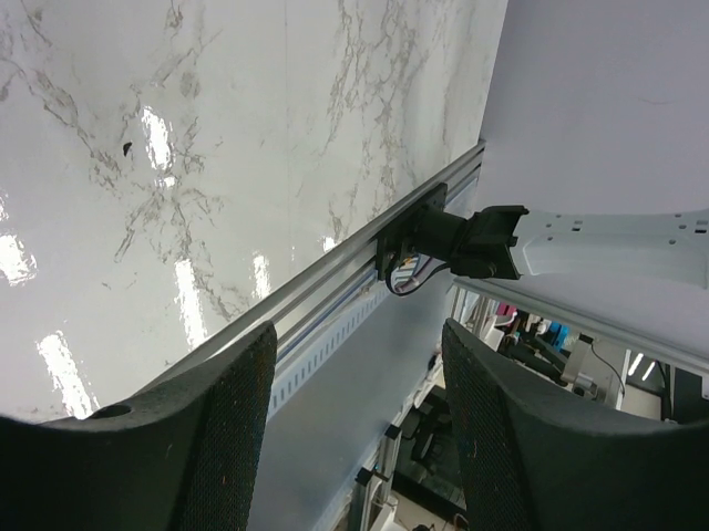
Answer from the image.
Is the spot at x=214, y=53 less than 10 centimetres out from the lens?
no

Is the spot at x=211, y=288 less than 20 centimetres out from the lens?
no

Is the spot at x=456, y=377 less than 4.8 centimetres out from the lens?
no

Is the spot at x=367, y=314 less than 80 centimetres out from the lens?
yes

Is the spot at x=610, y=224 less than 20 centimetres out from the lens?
no

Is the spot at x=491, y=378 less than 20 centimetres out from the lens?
yes

